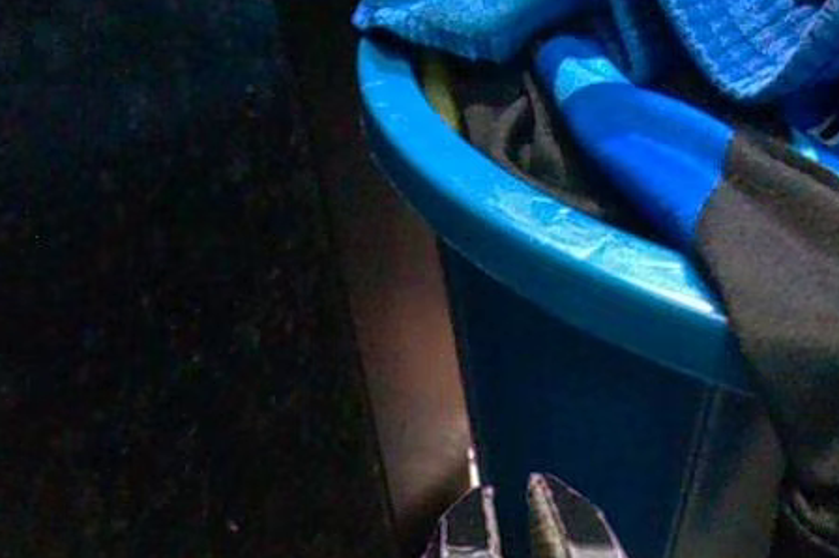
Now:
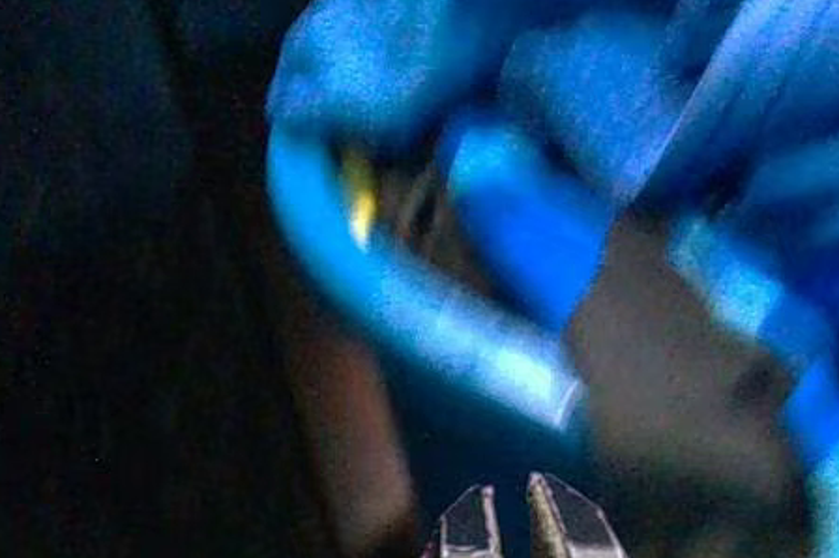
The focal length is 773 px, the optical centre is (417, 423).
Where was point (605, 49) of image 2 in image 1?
out of view
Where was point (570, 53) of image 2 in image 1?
out of view
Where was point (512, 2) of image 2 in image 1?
out of view
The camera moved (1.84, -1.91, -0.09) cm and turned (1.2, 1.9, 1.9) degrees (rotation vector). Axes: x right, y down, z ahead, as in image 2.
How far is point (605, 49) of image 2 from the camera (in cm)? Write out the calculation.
Same point in image 1: out of view, so can't triangulate
Depth ≈ 15.6 cm
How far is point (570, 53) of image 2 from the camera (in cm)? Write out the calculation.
Same point in image 1: out of view, so can't triangulate
Depth ≈ 16.1 cm
